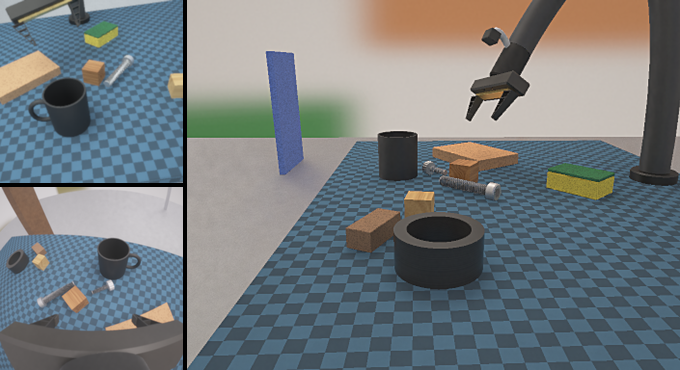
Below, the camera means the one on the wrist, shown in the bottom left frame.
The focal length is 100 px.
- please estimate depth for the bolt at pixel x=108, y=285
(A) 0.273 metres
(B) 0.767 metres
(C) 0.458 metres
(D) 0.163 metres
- (A)
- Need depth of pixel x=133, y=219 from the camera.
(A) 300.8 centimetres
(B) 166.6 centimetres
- (B)
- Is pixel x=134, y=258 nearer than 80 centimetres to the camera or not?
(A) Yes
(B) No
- (A)
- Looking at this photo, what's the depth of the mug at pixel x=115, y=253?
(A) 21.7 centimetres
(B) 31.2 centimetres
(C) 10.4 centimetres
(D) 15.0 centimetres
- (B)
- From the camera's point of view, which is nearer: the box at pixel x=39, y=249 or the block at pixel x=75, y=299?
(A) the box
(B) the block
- (B)
